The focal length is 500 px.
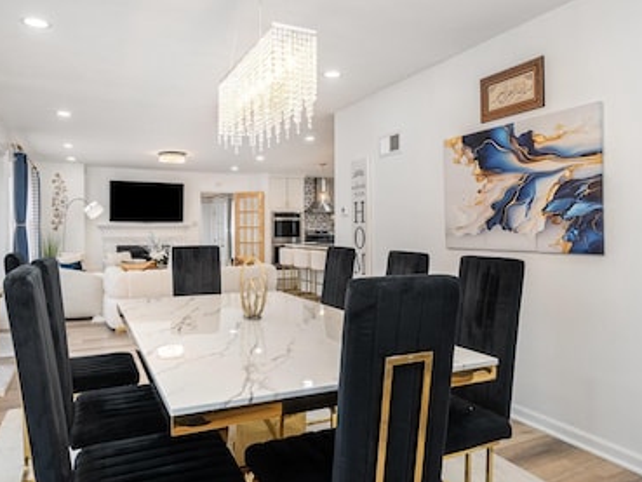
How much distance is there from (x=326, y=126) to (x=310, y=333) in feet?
13.9

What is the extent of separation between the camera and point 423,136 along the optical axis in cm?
392

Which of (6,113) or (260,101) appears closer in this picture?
(260,101)

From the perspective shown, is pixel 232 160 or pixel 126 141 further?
pixel 232 160

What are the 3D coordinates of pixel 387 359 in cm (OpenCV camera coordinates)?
(16, 29, 122)

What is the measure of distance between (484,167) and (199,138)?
4462 mm

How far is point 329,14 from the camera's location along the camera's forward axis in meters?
2.93

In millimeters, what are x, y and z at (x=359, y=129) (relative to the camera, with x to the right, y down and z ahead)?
(370, -1067, 4800)

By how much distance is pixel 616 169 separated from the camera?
2544mm

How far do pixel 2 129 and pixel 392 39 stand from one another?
184 inches

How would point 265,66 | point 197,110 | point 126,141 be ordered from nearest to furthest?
point 265,66
point 197,110
point 126,141

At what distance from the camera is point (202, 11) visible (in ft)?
9.33

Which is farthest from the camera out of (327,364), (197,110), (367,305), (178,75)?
(197,110)

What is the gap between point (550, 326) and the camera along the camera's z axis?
293cm

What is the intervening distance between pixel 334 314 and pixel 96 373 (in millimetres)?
1216

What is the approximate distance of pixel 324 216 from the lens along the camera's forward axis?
1117 centimetres

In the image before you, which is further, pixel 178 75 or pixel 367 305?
pixel 178 75

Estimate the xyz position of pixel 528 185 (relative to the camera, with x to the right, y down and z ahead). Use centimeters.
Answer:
(123, -33, 296)

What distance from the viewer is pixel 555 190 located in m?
2.81

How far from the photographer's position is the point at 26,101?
4.85 metres

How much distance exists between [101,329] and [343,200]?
3.20 meters

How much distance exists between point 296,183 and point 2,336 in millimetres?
6513

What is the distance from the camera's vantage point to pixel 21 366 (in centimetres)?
119
